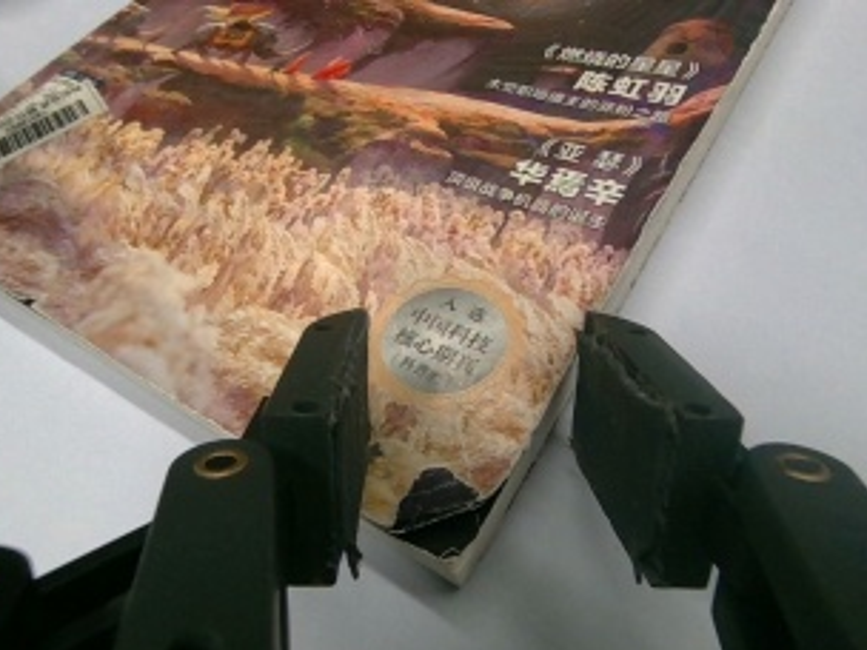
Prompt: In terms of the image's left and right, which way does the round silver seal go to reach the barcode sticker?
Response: Left

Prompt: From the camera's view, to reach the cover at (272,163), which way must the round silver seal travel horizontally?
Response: Left

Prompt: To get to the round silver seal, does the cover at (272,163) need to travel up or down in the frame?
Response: Down

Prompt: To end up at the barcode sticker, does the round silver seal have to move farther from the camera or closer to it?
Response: Farther

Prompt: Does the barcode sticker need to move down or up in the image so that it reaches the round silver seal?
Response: Down

